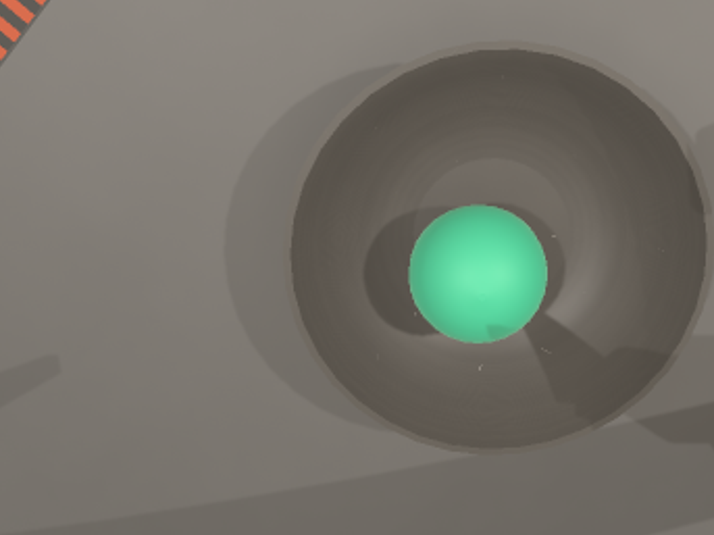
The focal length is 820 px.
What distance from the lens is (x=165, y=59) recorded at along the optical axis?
0.35m

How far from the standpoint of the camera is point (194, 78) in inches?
13.89

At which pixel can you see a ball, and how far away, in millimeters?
(477, 273), 306 millimeters

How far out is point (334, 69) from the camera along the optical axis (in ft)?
1.14

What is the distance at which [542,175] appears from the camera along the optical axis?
1.144 ft

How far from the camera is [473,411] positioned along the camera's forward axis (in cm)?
35.7

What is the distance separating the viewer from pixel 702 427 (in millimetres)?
382

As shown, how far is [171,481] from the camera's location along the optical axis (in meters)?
0.41
